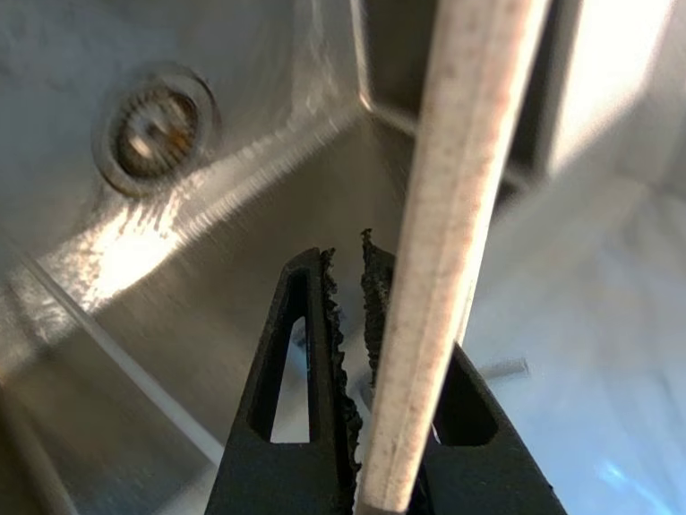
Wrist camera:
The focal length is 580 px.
Q1. What would you say the width of the drain at [150, 145] is? Tell me briefly.
A1. Maybe 11.6 cm.

